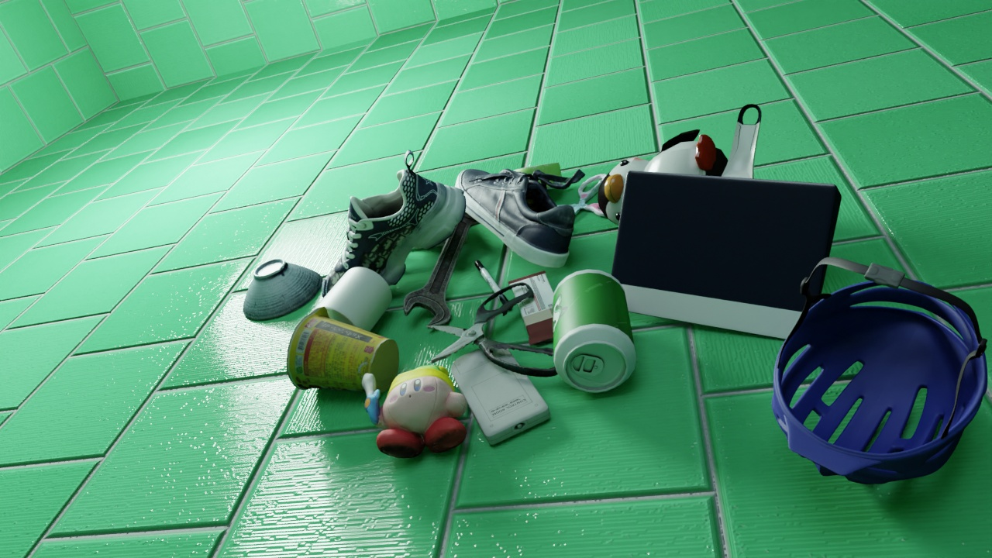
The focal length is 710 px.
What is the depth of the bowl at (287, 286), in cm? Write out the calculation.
Endpoints: (247, 290), (319, 290)
True size ≈ 11.8 cm
Apparent size = 319 - 247 = 72 px
Depth = focal length × true size / apparent size = 710 × 11.8 / 72 = 116.4 cm
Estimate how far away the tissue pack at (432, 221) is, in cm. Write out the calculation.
Endpoints: (456, 187), (411, 249)
True size ≈ 13.0 cm
Apparent size = √((456 - 411)² + (249 - 187)²) = 77 px
Depth = focal length × true size / apparent size = 710 × 13.0 / 77 = 119.9 cm
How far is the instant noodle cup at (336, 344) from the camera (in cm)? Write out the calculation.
Endpoints: (287, 350), (398, 349)
True size ≈ 13.8 cm
Apparent size = √((398 - 287)² + (350 - 349)²) = 111 px
Depth = focal length × true size / apparent size = 710 × 13.8 / 111 = 88.3 cm
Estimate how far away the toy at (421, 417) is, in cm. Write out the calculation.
Endpoints: (365, 409), (467, 409)
True size ≈ 11.5 cm
Apparent size = 467 - 365 = 102 px
Depth = focal length × true size / apparent size = 710 × 11.5 / 102 = 80.0 cm
